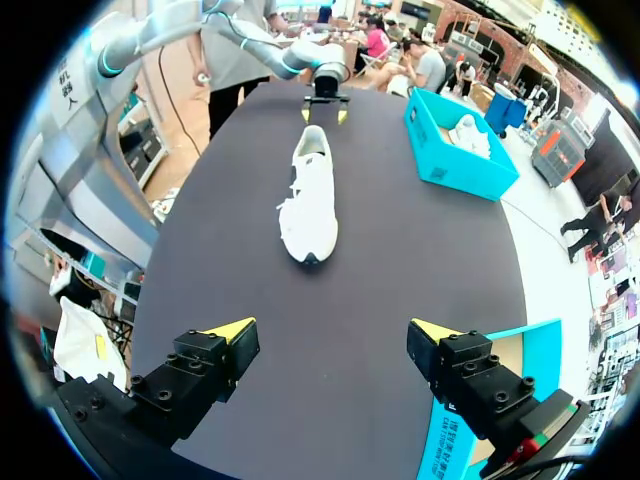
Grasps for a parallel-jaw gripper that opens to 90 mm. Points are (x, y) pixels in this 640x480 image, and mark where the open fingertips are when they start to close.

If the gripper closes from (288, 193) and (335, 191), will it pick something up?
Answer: Yes

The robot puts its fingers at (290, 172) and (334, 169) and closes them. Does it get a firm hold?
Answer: Yes

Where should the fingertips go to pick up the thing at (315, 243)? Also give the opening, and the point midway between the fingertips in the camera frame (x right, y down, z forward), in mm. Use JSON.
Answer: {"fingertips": [[288, 190], [336, 188]], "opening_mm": 90, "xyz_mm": [-41, -107, 386]}

